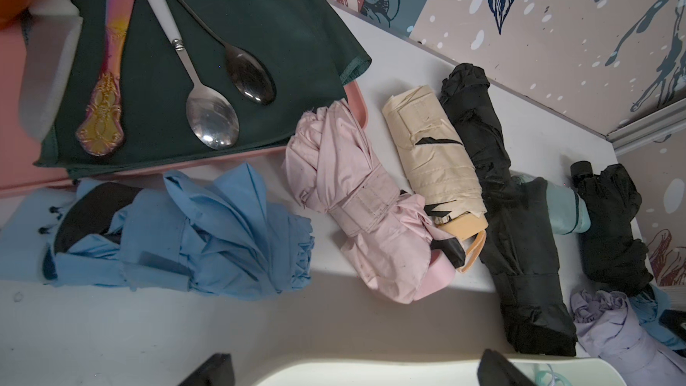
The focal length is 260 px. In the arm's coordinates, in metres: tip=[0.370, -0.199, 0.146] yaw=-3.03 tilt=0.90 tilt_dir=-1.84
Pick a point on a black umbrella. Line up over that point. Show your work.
Black umbrella: at (612, 252)
Going straight down, the gripper lands at: (288, 339)
Error right in the image ≈ 0.416 m
Error up in the image ≈ 0.088 m
Image right, in the arm's axes = (cos(yaw), sin(yaw)) = (cos(-3.03), sin(-3.03)) = (-0.994, -0.111)
Image up, in the arm's axes = (-sin(yaw), cos(yaw)) = (0.111, -0.994)
Move = error right * image right + error up * image up = 0.416 * (-0.994, -0.111) + 0.088 * (0.111, -0.994) = (-0.404, -0.134) m
Goal = tip + move = (0.370, -0.199) + (-0.404, -0.134) = (-0.034, -0.333) m
Length of the move = sqrt((-0.404)^2 + (-0.134)^2) = 0.426 m
Lined up before moving (within 0.02 m)? 0.426 >= 0.02, so no
